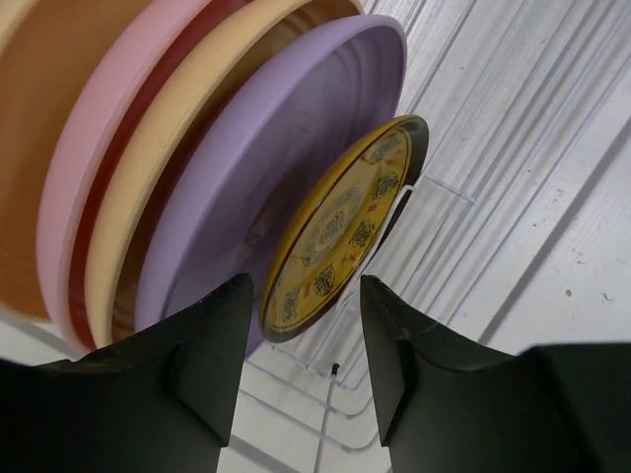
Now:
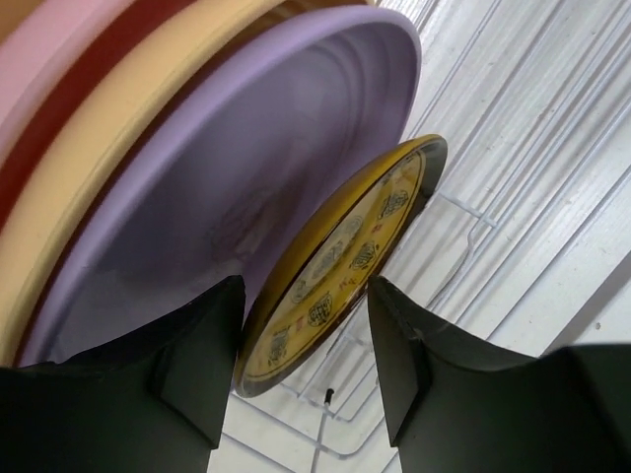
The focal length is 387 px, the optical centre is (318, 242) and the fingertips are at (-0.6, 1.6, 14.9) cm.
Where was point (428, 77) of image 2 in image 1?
[410, 80]
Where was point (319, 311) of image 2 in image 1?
[324, 282]
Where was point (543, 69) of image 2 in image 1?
[505, 71]
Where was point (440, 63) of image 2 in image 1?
[419, 68]
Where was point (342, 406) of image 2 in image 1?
[347, 376]
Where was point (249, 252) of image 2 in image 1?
[262, 234]
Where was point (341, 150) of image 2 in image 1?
[341, 140]
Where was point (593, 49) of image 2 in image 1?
[544, 55]
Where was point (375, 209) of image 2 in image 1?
[370, 190]
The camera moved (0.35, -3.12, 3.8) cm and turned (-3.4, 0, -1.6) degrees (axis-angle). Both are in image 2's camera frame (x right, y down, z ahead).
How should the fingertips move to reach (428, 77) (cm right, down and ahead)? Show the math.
In image 1: (410, 80)
Lens distortion: small
Without the rotation = (410, 80) rotated by (3.4, 0, 1.6) degrees = (417, 55)
Disparity in y = 55 − 77 = -22 px
Pixels from centre = 55 − 242 = -187 px
Depth = (focal length × move down − pixels from centre × move ahead) / disparity = (387 × (-3.12) − (-187) × 3.8) / (-22) = (-1207.44 − (-710.6)) / (-22) = -496.84 / (-22) = 22.6 cm
Right of the camera = (x − centre x) × depth / focal length = (428 − 318) × 22.6 / 387 = 6.4 cm
Down from the camera = (y − centre y) × depth / focal length = (77 − 242) × 22.6 / 387 = -9.6 cm
From the fingertips = (right, down, depth) − fingertips = (6.4, -9.6, 22.6) − (-0.6, 1.6, 14.9) = (7.0, -11.2, 7.7) cm
Is that point where the fingertips would close? no
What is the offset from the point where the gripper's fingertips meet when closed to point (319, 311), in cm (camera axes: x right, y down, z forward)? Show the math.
In image 1: (324, 282)
Lens distortion: small
Without the rotation = (324, 282) rotated by (3.4, 0, 1.6) degrees = (323, 259)
Disparity in y = 259 − 311 = -52 px
Pixels from centre = 259 − 242 = 17 px
Depth = (focal length × move down − pixels from centre × move ahead) / disparity = (387 × (-3.12) − 17 × 3.8) / (-52) = (-1207.44 − 64.6) / (-52) = -1272.04 / (-52) = 24.5 cm
Right of the camera = (x − centre x) × depth / focal length = (319 − 318) × 24.5 / 387 = 0.1 cm
Down from the camera = (y − centre y) × depth / focal length = (311 − 242) × 24.5 / 387 = 4.4 cm
From the fingertips = (right, down, depth) − fingertips = (0.1, 4.4, 24.5) − (-0.6, 1.6, 14.9) = (0.7, 2.8, 9.6) cm
Is that point where the fingertips would close? no
